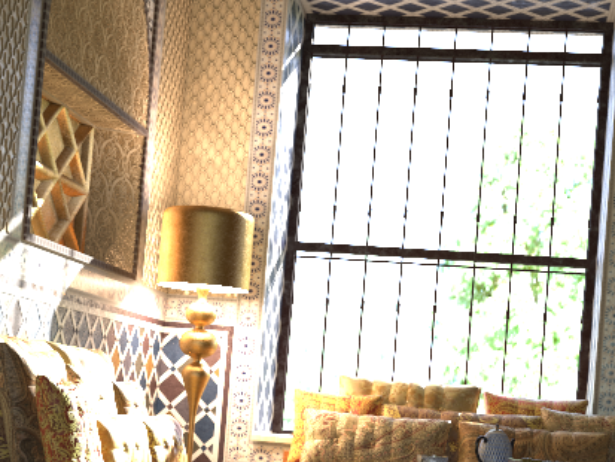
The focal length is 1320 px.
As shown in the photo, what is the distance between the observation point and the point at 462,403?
10718 millimetres

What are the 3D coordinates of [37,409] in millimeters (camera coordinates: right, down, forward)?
(-1424, 938, 6870)

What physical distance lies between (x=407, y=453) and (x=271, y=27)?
393 centimetres

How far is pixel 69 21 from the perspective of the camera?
28.3 feet

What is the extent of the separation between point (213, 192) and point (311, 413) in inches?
88.2

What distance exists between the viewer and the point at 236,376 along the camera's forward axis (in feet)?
36.9

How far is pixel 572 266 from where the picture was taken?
1193 cm

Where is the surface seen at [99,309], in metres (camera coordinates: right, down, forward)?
(-1.52, 0.57, 9.56)

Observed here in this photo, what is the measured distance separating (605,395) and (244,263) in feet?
10.3

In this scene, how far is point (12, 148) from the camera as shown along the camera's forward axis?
7.80 m

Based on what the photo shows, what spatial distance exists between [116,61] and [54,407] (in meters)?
3.57

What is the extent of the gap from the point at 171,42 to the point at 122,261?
2.05 m

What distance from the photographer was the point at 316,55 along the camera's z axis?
12598 mm

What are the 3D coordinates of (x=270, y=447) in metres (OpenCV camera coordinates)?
(-0.32, 1.85, 11.13)

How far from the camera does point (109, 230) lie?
10183 millimetres

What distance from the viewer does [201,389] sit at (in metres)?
10.5

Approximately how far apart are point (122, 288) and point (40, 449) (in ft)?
10.7

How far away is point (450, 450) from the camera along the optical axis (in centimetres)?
1031
